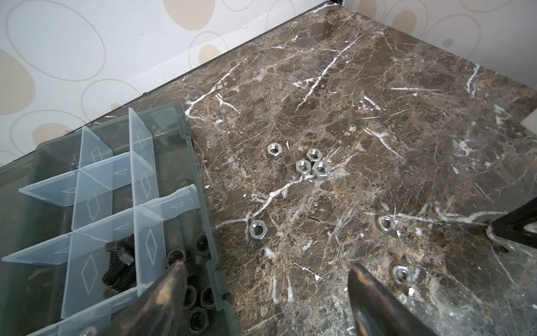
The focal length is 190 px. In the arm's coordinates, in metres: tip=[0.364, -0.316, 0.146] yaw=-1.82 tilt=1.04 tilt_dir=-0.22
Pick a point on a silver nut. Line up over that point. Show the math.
Silver nut: pixel (275, 151)
Where the gripper would land: (272, 284)
Gap right in the image ≈ 0.006 m
Gap up in the image ≈ 0.168 m
Image right, in the arm's axes = (cos(yaw), sin(yaw)) = (cos(-1.82), sin(-1.82)) = (-0.247, -0.969)
Image up, in the arm's axes = (-sin(yaw), cos(yaw)) = (0.969, -0.247)
Move = gap right * image right + gap up * image up = 0.006 * (-0.247, -0.969) + 0.168 * (0.969, -0.247) = (0.161, -0.047) m
Target = tip + move = (0.364, -0.316) + (0.161, -0.047) = (0.525, -0.363) m
Distance to move = sqrt(0.161^2 + (-0.047)^2) = 0.168 m
Lined up before the move (within 0.02 m)? 0.168 >= 0.02, so no
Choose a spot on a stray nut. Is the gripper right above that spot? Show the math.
Stray nut: pixel (303, 165)
Where the gripper would land: (272, 284)
Gap right in the image ≈ 0.047 m
Gap up in the image ≈ 0.141 m
Image right, in the arm's axes = (cos(yaw), sin(yaw)) = (cos(-1.82), sin(-1.82)) = (-0.247, -0.969)
Image up, in the arm's axes = (-sin(yaw), cos(yaw)) = (0.969, -0.247)
Move = gap right * image right + gap up * image up = 0.047 * (-0.247, -0.969) + 0.141 * (0.969, -0.247) = (0.125, -0.080) m
Target = tip + move = (0.364, -0.316) + (0.125, -0.080) = (0.489, -0.396) m
Distance to move = sqrt(0.125^2 + (-0.080)^2) = 0.148 m
Lined up (within 0.02 m)? 0.148 >= 0.02, so no
